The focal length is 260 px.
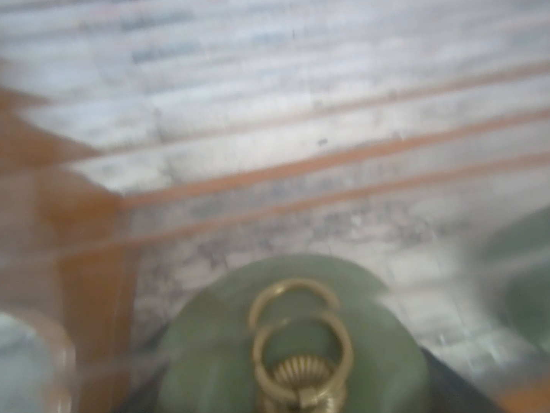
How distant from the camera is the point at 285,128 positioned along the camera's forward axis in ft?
0.748

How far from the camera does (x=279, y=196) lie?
0.197 metres

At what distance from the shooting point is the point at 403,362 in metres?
0.068

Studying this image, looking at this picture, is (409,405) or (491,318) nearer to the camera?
(409,405)

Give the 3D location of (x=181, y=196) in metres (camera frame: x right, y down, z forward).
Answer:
(-0.072, -0.007, 0.202)

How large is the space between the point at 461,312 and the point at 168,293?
187 mm

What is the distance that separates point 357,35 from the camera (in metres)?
0.281

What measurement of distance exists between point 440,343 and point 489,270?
60mm

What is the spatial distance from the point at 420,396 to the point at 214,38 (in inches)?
12.98

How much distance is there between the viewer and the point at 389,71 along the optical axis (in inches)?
10.01

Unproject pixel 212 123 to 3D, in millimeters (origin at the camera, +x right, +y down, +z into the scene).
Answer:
(-56, -70, 234)

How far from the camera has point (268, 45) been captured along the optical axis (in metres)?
0.278

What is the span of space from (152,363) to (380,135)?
216 mm

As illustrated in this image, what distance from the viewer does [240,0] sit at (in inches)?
12.45

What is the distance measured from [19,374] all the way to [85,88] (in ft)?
0.728

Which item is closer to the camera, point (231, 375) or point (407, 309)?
point (231, 375)

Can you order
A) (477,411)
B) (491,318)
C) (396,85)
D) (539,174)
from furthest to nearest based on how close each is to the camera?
1. (396,85)
2. (539,174)
3. (491,318)
4. (477,411)

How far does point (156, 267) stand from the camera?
18.0 cm

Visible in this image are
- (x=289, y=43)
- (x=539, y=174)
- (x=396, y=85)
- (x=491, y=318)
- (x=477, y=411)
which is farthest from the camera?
(x=289, y=43)

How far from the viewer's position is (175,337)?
0.244 feet

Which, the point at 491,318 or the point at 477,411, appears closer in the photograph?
the point at 477,411

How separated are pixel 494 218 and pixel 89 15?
0.420m

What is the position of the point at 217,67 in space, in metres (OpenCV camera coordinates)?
(-0.058, -0.134, 0.266)
